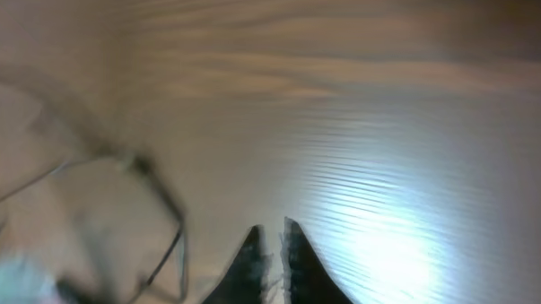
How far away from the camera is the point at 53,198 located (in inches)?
22.11

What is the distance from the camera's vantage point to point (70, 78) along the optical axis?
0.404m

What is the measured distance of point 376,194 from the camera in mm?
193

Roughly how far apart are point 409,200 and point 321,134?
0.071 m

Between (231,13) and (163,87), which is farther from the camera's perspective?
(163,87)

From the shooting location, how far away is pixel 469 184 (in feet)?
0.532

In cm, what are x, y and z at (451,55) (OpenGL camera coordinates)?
(9.6, 5.1, -15.3)

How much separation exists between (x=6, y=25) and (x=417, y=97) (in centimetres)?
66.3

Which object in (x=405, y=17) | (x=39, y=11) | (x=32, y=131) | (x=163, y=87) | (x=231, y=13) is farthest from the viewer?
(x=32, y=131)

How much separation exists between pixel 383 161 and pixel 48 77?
50.6 centimetres

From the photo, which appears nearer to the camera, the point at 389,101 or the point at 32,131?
the point at 389,101

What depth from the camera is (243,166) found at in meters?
0.255

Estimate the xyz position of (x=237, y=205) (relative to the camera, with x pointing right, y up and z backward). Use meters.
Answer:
(-0.031, -0.050, -0.271)

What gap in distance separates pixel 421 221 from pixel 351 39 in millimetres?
122

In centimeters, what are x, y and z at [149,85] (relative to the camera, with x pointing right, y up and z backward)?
(-12.8, 7.0, -30.5)

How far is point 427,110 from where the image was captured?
0.165 metres

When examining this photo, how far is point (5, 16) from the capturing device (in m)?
0.486

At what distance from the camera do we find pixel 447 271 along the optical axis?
179mm

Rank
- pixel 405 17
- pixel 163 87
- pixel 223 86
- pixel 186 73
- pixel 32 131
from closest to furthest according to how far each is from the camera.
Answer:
pixel 405 17, pixel 223 86, pixel 186 73, pixel 163 87, pixel 32 131

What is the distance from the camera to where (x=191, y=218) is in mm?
316

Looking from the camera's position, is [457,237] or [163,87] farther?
[163,87]

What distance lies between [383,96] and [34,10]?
51.4cm

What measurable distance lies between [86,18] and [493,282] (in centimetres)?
45.8
